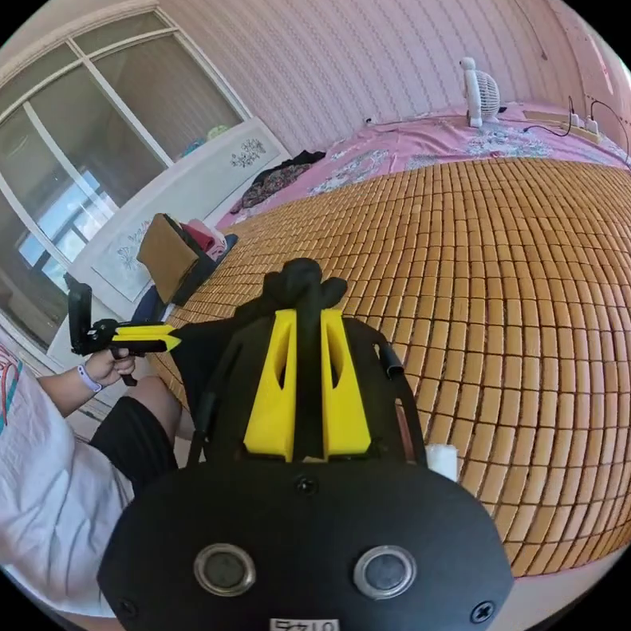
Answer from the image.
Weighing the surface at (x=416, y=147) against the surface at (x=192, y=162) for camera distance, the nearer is the surface at (x=416, y=147).
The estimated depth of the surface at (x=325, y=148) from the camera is 1298 mm.
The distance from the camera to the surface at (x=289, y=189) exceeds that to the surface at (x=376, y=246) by 580 mm.
